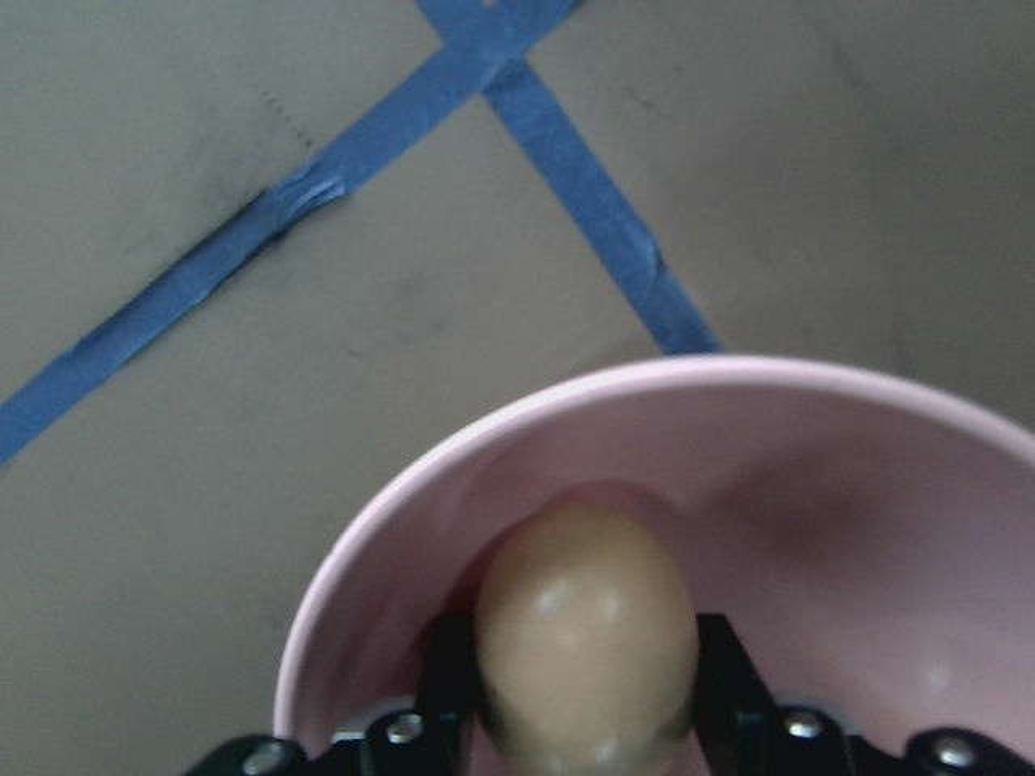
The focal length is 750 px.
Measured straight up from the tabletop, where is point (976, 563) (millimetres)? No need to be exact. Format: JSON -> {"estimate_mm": 29}
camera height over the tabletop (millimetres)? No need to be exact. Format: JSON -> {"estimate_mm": 147}
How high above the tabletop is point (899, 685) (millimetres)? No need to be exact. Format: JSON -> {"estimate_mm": 15}
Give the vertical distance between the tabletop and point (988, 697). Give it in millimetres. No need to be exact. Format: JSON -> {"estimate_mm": 28}
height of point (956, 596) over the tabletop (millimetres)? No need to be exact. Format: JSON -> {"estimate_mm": 23}
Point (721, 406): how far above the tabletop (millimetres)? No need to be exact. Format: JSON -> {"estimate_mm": 20}
